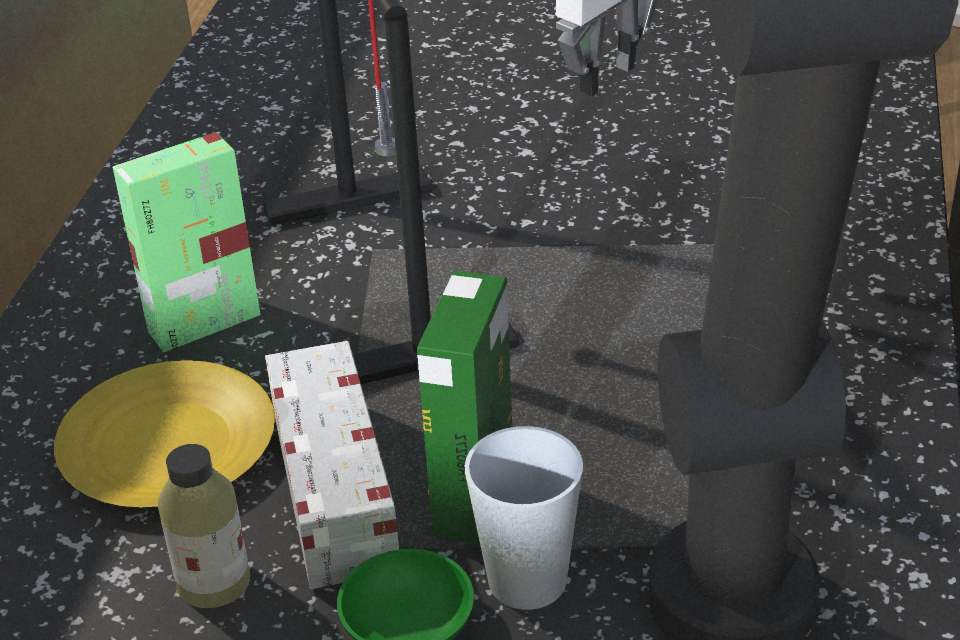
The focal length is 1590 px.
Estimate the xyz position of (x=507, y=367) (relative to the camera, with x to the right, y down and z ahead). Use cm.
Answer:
(2.0, 3.5, 116.9)

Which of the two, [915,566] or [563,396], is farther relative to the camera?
[563,396]

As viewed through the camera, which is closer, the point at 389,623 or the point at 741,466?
the point at 741,466

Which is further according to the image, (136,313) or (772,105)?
(136,313)

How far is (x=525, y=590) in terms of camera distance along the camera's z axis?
43.55 inches

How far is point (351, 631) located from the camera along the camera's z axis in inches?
42.40

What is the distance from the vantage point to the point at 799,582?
108.1cm

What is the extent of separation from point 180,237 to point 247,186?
26.5 centimetres

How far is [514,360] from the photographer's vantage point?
52.64 inches

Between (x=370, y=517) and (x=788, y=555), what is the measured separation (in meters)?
0.291

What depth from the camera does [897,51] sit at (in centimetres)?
74.9

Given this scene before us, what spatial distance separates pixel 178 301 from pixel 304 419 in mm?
223

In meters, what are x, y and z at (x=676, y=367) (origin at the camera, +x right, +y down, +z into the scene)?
(0.120, 0.029, 0.973)

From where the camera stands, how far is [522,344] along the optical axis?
1354 mm

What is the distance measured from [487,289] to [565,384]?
21.7 centimetres

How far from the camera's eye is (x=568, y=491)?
1054 mm

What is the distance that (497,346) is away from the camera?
3.698 feet
